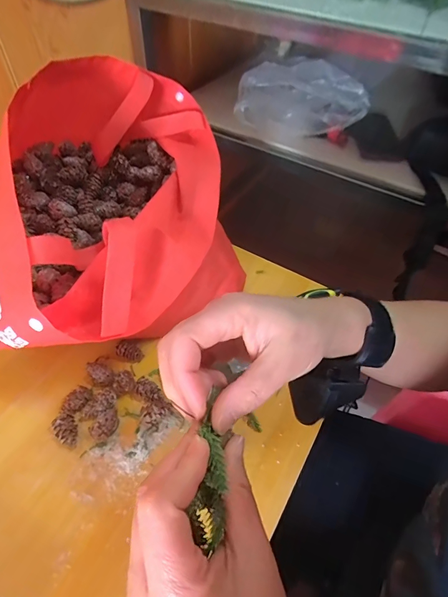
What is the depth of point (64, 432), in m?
0.347
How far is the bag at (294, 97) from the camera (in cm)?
63.1
